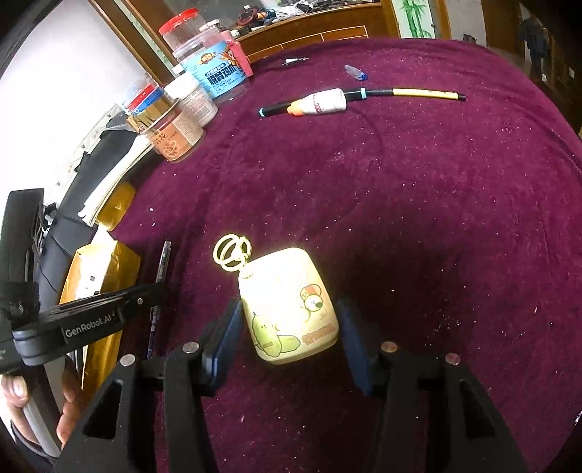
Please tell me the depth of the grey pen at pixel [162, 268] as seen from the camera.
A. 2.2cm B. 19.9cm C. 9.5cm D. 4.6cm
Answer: B
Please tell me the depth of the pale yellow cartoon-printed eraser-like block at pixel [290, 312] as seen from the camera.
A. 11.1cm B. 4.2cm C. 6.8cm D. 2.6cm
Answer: A
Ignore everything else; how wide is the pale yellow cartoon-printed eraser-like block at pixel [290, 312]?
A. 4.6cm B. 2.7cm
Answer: A
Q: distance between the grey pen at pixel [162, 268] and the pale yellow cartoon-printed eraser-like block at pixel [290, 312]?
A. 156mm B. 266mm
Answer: A
